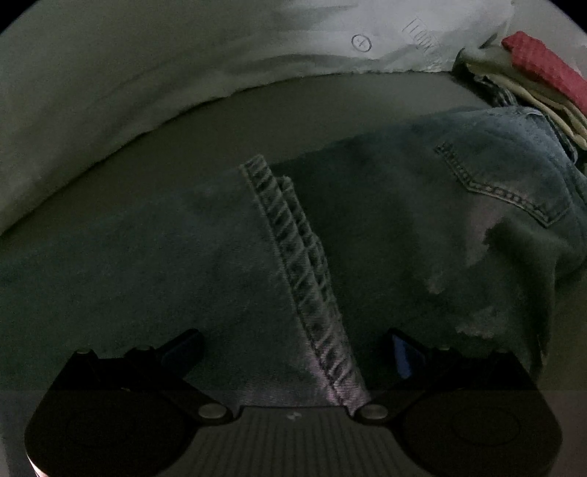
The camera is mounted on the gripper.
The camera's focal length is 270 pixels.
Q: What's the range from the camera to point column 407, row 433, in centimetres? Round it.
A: About 5 cm.
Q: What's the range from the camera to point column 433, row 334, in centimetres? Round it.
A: About 13 cm.
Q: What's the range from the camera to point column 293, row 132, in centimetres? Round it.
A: About 25 cm.
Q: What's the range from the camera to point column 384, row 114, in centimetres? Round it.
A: About 26 cm.
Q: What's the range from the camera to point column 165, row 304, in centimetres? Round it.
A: About 15 cm.
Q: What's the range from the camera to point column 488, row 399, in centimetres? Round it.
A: About 5 cm.
